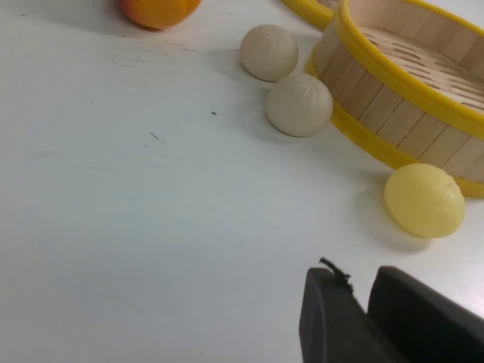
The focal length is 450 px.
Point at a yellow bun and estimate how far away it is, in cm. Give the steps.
Pixel: (424, 200)
Opposite edges: (424, 164), (424, 238)
Size in pixels = 238 - 164 = 74 px
Physical size ≈ 5.1 cm
Distance = focal length · physical size / size in pixels = 450 · 5.1 / 74 = 31.0 cm
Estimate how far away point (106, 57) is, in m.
0.356
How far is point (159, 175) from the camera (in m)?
0.284
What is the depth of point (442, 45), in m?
0.487
